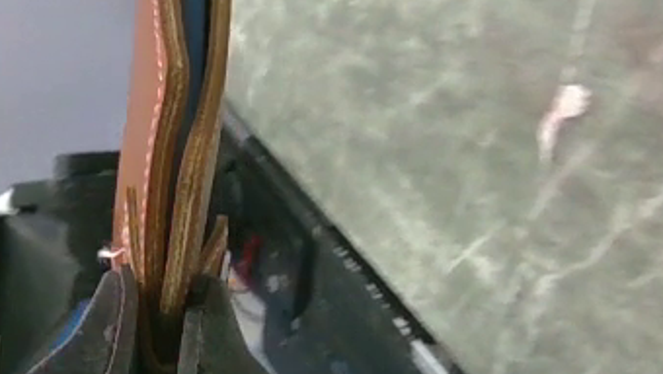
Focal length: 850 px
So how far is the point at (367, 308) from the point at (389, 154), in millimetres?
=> About 84 mm.
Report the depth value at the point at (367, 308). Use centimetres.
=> About 43.8 cm.
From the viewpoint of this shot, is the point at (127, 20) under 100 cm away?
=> Yes.
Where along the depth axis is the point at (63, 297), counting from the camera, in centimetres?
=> About 25.7 cm.
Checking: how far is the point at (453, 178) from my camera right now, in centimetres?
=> About 36.1 cm.
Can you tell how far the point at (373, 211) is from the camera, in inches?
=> About 16.7 in.
